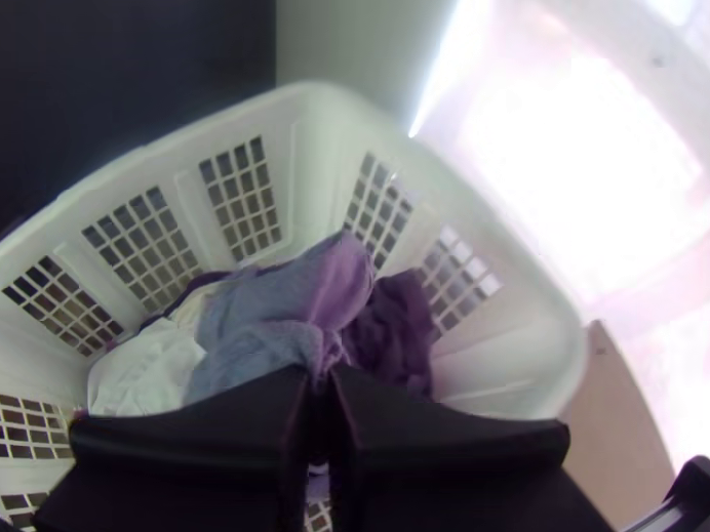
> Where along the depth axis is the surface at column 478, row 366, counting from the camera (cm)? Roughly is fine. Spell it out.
thirty-four centimetres
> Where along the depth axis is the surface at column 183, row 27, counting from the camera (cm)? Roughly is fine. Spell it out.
sixty-five centimetres
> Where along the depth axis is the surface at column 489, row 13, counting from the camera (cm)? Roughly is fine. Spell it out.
forty centimetres
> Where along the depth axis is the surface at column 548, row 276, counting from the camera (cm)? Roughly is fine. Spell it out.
twenty-eight centimetres
